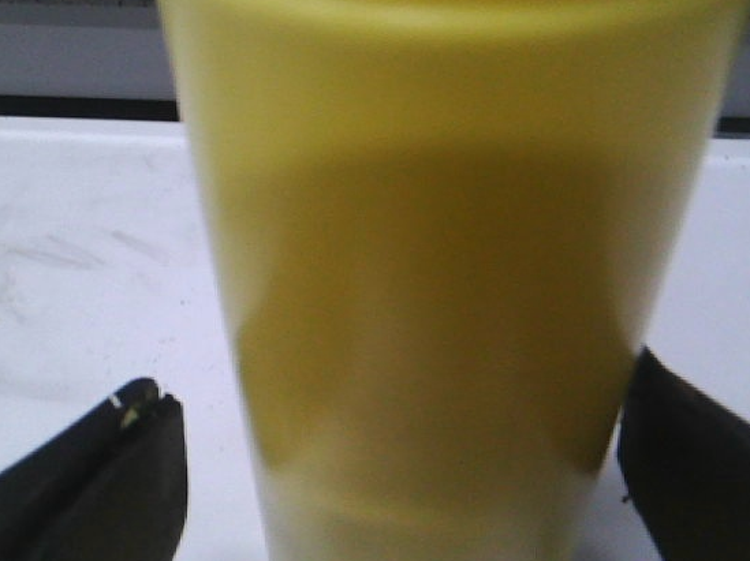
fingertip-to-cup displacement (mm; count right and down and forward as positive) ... [+4, -58, -32]
